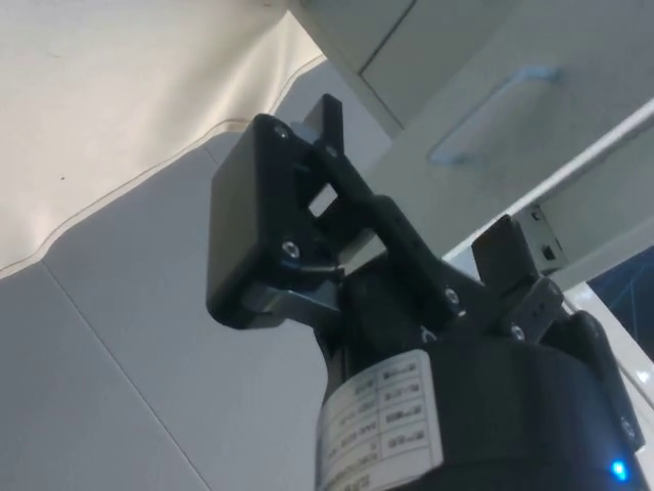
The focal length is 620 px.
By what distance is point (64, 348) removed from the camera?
1226mm

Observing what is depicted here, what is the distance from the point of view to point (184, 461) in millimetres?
1212

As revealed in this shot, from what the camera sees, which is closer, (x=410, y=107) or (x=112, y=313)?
(x=410, y=107)

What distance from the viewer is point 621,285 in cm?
230.4

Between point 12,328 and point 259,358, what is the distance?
0.480m

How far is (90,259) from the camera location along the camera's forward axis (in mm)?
1274

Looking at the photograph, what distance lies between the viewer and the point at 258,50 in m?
0.581

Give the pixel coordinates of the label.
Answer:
[393,419]

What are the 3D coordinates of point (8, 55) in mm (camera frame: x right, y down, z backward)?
(-198, -123, -386)

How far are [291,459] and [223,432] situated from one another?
0.147 meters

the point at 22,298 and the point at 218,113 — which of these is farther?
the point at 22,298

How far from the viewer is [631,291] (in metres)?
2.306

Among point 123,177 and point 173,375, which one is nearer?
point 123,177

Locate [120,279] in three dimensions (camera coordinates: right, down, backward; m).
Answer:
(-0.427, 0.048, -1.273)

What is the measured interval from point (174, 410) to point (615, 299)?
172.2cm

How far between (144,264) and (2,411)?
14.85 inches

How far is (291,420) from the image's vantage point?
1.263m

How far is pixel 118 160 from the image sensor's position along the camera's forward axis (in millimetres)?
599
